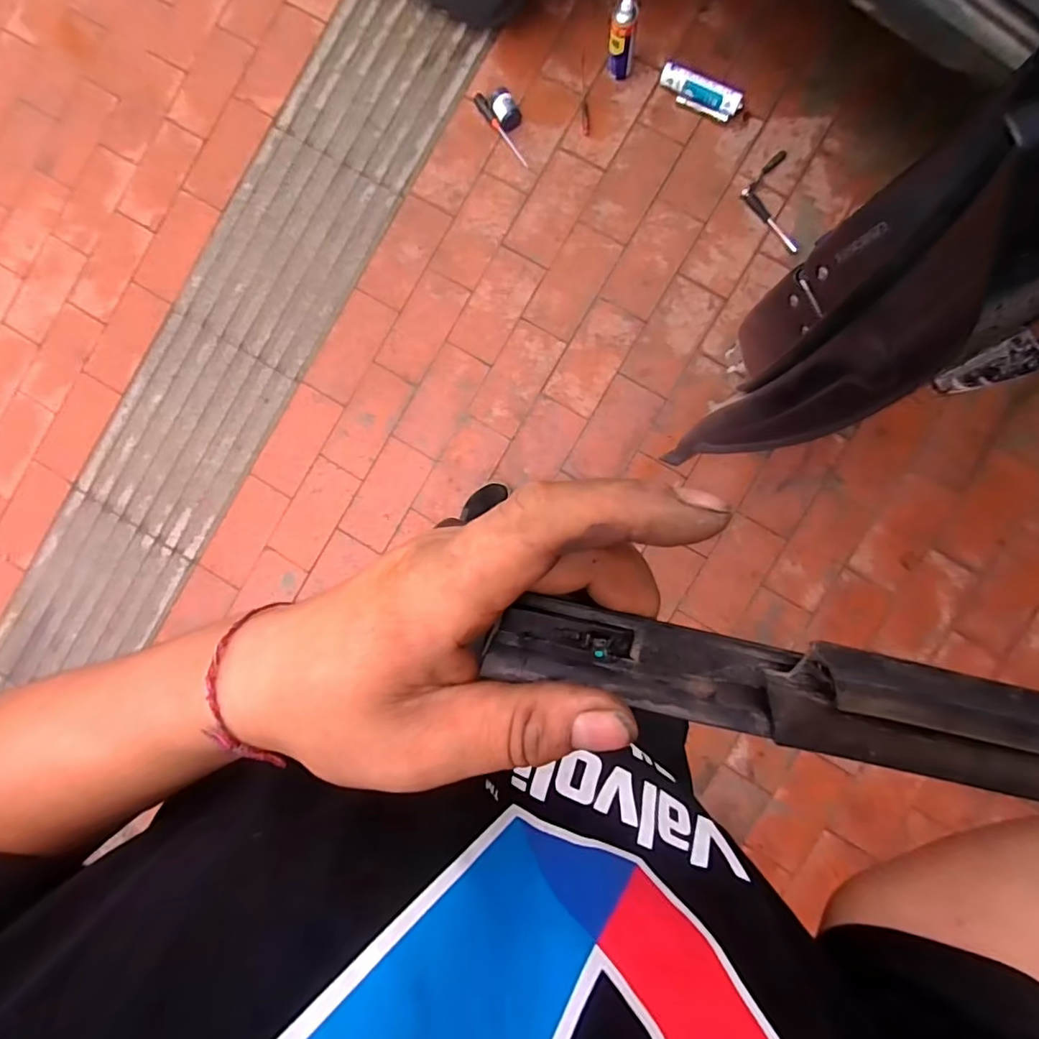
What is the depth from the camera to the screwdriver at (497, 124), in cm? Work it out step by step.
Edge pixels: (472, 96), (528, 165)
Actual size parallel to the image plane: about 24.0 cm
Apparent size = sqrt((528 - 472)^2 + (165 - 96)^2) = 89 px
Focal length: about 510 px
Distance from the camera = focal length * actual size / apparent size = 510 * 24.0 / 89 = 137.5 cm
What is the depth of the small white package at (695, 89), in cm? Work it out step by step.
Edge pixels: (659, 76), (740, 111)
Actual size parallel to the image plane: about 23.0 cm
Apparent size = sqrt((740 - 659)^2 + (111 - 76)^2) = 88 px
Distance from the camera = focal length * actual size / apparent size = 510 * 23.0 / 88 = 133.3 cm
